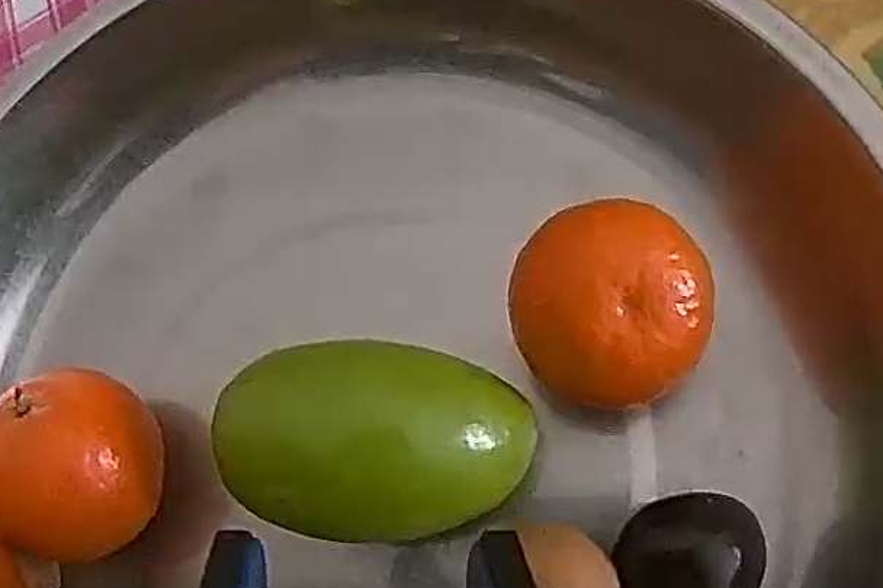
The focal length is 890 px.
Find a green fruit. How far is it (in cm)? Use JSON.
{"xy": [357, 443], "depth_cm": 14.9}
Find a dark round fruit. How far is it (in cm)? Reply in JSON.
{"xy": [689, 553], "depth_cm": 14.1}
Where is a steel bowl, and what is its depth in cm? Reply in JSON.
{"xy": [317, 134], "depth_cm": 20.0}
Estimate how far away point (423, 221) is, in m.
0.190
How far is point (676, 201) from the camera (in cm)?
17.3
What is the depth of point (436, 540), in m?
0.172
